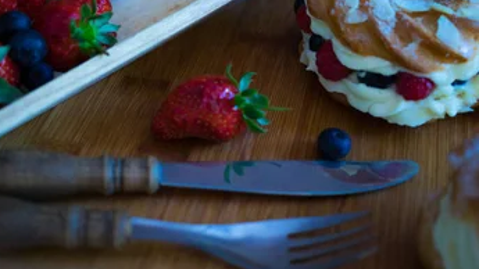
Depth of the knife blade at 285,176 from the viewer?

Around 16.9 inches.

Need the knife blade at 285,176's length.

Around 4.0 inches.

